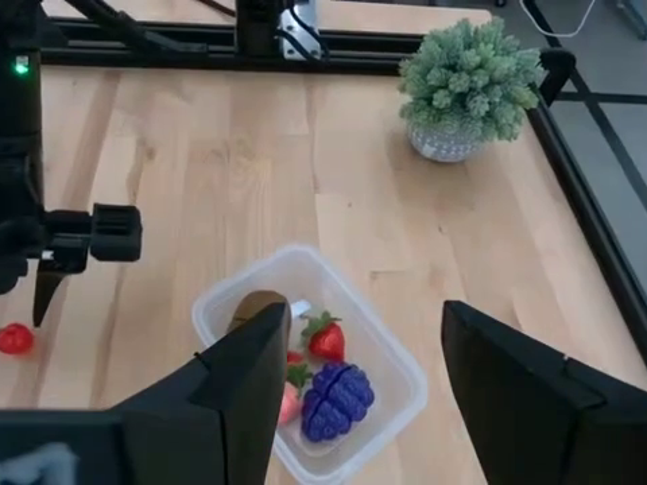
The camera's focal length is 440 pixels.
Is the small red fruit at 15,337 found to the left or right of the strawberry at 324,341 in this wrist-cam image?

left

For a robot that picked up the small red fruit at 15,337, which way would it carry it to reach the small pink fruit at 294,406, left or right in the frame?

right

Moving the gripper 10 cm ahead, are its fingertips carried past the strawberry at 324,341? (Y/N)

N

